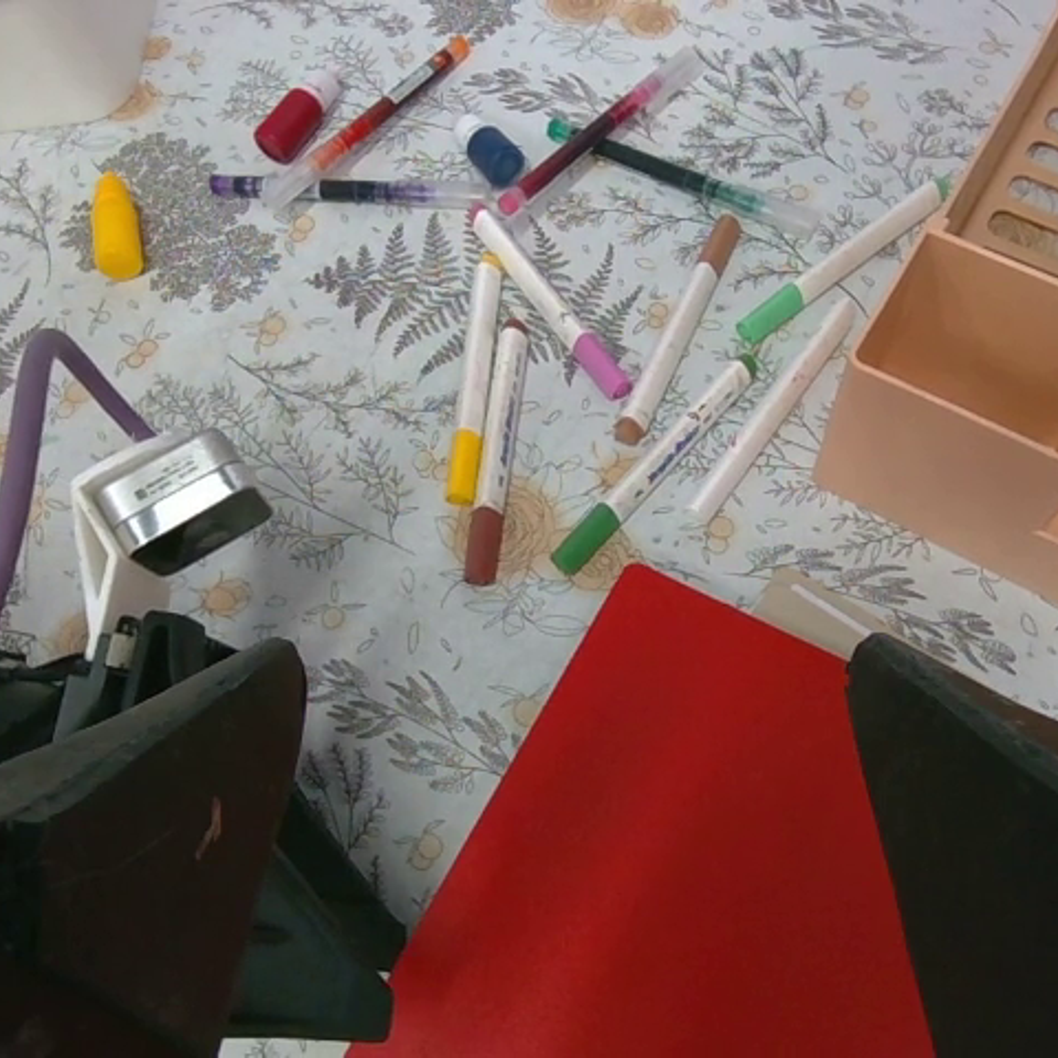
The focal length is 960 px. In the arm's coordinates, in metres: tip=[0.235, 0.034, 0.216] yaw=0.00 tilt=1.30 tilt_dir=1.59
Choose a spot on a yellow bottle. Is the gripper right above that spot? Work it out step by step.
Yellow bottle: at (113, 210)
Spot straight below the gripper: (626, 821)
Gap right in the picture ≈ -0.241 m
Gap up in the picture ≈ 0.287 m
Picture right, in the arm's axes = (cos(yaw), sin(yaw)) = (cos(0.00), sin(0.00)) = (1.000, 0.000)
Picture up, in the arm's axes = (-sin(yaw), cos(yaw)) = (0.000, 1.000)
Move = gap right × picture right + gap up × picture up = -0.241 × (1.000, 0.000) + 0.287 × (0.000, 1.000) = (-0.241, 0.287) m
Goal = tip + move = (0.235, 0.034) + (-0.241, 0.287) = (-0.006, 0.321) m
Length of the move = √((-0.241)² + 0.287²) = 0.375 m
Lined up (within 0.02 m)? 0.375 ≥ 0.02, so no
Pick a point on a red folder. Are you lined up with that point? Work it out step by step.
Red folder: at (657, 920)
Spot straight below the gripper: (626, 821)
Gap right in the picture ≈ 0.010 m
Gap up in the picture ≈ -0.031 m
Picture right, in the arm's axes = (cos(yaw), sin(yaw)) = (cos(0.00), sin(0.00)) = (1.000, 0.000)
Picture up, in the arm's axes = (-sin(yaw), cos(yaw)) = (0.000, 1.000)
Move = gap right × picture right + gap up × picture up = 0.010 × (1.000, 0.000) + (-0.031) × (0.000, 1.000) = (0.010, -0.031) m
Goal = tip + move = (0.235, 0.034) + (0.010, -0.031) = (0.245, 0.003) m
Length of the move = √(0.010² + (-0.031)²) = 0.033 m
Lined up (within 0.02 m)? 0.033 ≥ 0.02, so no
